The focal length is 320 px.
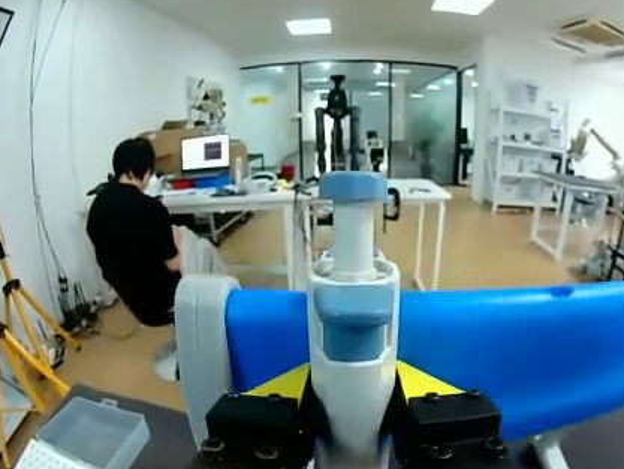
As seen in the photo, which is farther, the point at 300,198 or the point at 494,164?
the point at 494,164

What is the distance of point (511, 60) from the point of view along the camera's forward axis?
10.976 feet

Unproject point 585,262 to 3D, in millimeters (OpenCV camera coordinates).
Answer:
(2339, 227, 1985)

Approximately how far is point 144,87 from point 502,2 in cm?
382.8

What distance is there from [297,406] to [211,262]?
5.194ft

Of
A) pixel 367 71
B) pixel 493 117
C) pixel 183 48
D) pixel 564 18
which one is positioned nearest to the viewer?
pixel 564 18

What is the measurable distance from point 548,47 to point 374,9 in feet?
8.571

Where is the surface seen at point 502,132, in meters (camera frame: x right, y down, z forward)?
(2.462, -1.386, 3.510)

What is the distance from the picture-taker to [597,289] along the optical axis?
0.095 meters

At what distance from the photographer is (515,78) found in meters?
3.406

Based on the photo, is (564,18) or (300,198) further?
(564,18)

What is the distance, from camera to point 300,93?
529.5 centimetres

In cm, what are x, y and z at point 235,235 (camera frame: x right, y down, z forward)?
(-82.0, 1.3, 335.4)

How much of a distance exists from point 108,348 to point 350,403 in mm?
2089

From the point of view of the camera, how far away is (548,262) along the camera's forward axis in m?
2.273

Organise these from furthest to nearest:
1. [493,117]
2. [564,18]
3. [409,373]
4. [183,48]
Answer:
[493,117], [183,48], [564,18], [409,373]

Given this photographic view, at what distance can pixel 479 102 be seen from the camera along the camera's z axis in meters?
3.926

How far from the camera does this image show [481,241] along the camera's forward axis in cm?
283.7

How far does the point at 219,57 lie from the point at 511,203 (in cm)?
486.0

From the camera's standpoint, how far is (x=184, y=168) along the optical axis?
6.375ft

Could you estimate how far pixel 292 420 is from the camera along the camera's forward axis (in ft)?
0.231

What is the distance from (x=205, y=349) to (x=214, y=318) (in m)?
0.013

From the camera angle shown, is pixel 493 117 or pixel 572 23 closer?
pixel 572 23
